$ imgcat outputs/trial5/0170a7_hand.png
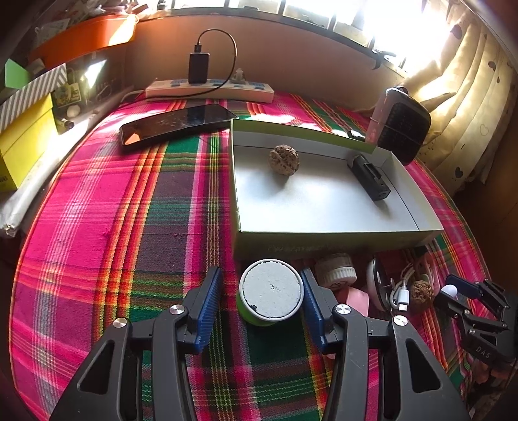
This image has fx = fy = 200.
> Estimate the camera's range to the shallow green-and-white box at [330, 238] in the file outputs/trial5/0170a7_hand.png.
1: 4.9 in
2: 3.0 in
1
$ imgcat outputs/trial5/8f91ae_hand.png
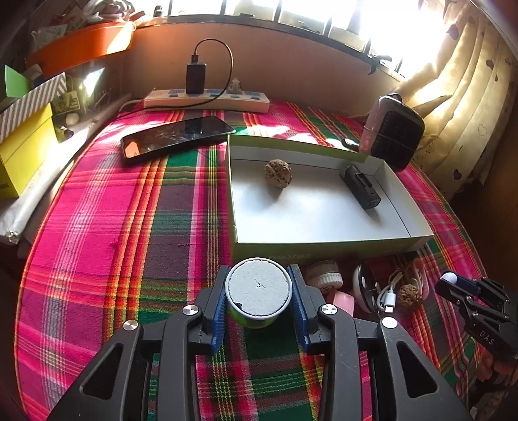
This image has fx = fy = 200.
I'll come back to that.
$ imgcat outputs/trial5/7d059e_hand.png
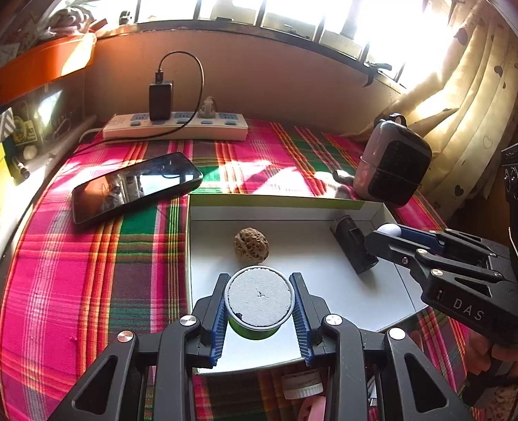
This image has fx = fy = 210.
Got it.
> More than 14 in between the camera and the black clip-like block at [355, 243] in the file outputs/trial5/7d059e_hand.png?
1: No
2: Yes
1
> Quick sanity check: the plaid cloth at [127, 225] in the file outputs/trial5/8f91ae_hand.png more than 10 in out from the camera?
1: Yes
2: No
2
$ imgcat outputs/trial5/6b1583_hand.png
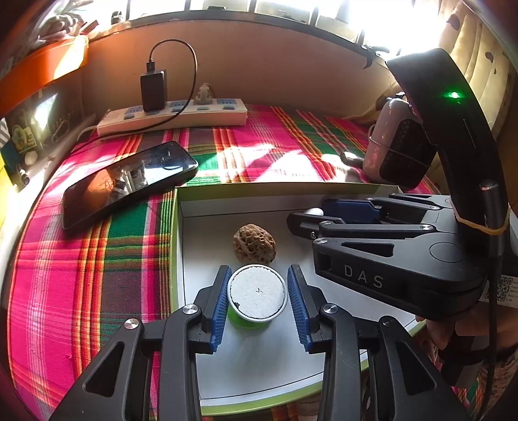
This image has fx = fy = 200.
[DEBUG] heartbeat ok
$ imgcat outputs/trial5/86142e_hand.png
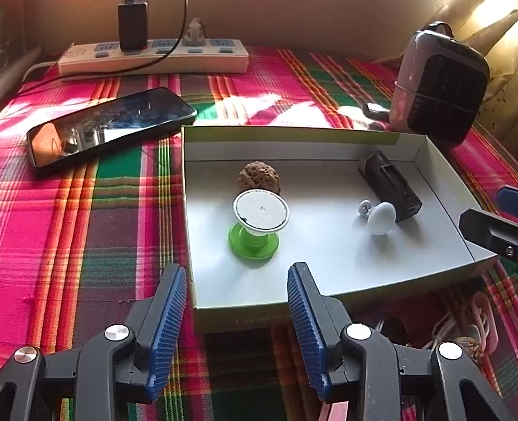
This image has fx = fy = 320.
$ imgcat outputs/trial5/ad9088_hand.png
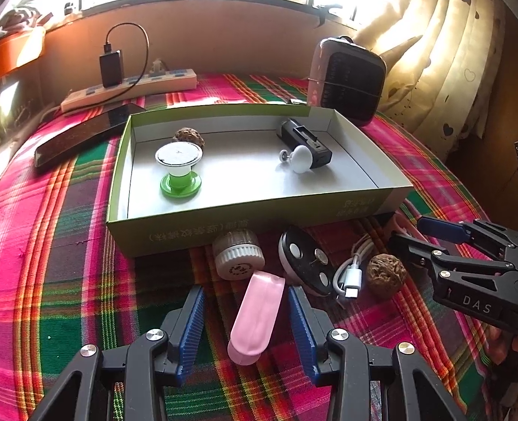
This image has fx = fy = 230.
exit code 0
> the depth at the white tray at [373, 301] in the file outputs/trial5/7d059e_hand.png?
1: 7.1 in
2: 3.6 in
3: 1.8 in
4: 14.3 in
1
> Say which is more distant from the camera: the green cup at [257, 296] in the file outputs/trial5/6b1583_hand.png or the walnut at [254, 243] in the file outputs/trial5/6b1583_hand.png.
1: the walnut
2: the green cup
1
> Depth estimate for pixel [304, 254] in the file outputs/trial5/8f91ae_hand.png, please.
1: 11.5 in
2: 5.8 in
2
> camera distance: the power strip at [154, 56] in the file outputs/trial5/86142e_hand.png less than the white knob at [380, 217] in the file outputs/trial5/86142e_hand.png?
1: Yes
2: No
2
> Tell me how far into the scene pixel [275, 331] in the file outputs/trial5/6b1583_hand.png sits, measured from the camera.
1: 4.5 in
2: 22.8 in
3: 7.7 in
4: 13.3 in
1
